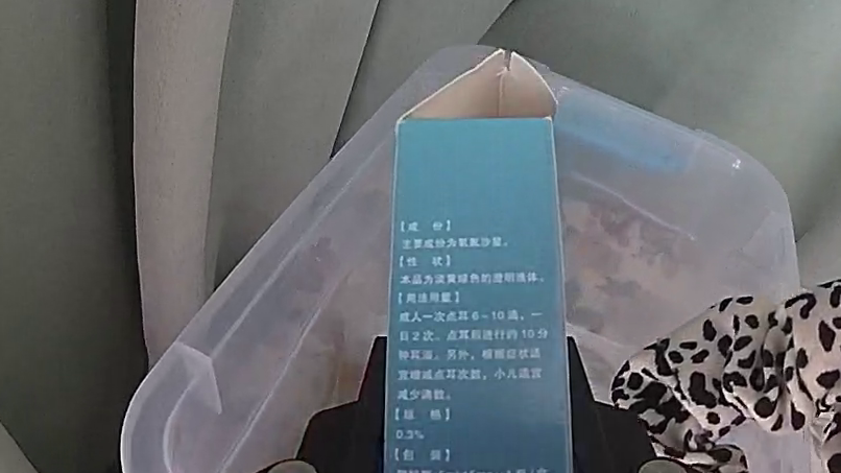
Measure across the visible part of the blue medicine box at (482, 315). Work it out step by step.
Physical span ~ 2.4 cm
Edge pixels: (389, 315), (563, 315)
Span in pixels = 563 - 389 = 174 px
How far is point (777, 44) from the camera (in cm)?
37.7
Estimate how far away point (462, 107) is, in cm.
10.7
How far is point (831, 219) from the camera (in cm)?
45.0
